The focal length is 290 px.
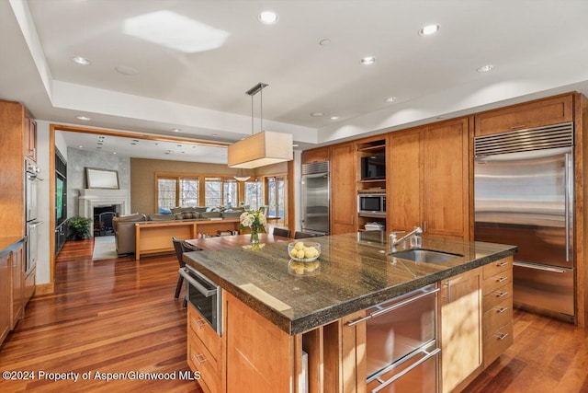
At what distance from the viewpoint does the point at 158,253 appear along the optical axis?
638 cm

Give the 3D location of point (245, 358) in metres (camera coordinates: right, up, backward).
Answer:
(-0.23, -0.78, -1.39)

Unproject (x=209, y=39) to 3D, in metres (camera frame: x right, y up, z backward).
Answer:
(-0.70, 1.30, -2.38)

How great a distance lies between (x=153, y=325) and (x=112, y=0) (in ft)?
9.30

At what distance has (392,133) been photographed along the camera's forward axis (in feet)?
15.0

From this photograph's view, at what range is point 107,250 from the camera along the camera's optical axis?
6859 mm

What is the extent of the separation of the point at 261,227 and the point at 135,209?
870 cm

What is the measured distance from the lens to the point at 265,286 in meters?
1.41

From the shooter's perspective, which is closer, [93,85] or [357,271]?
[357,271]

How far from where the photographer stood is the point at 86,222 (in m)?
8.60

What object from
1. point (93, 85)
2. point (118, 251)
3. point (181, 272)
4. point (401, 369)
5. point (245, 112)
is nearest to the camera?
point (401, 369)

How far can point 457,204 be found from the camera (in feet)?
12.4

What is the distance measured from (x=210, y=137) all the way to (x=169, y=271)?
2.45m

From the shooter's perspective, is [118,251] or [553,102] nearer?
[553,102]

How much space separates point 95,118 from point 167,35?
80.7 inches

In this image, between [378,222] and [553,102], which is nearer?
[553,102]

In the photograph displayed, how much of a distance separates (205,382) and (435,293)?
1548mm

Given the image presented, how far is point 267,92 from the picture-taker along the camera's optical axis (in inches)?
141

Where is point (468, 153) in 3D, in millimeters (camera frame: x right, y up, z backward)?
(2215, 549, -3666)

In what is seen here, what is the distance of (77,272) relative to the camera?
16.2 feet

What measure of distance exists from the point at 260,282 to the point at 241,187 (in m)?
11.0

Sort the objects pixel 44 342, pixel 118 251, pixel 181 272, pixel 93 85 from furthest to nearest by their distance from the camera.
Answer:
1. pixel 118 251
2. pixel 93 85
3. pixel 44 342
4. pixel 181 272

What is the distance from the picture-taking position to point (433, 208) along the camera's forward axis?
4035mm
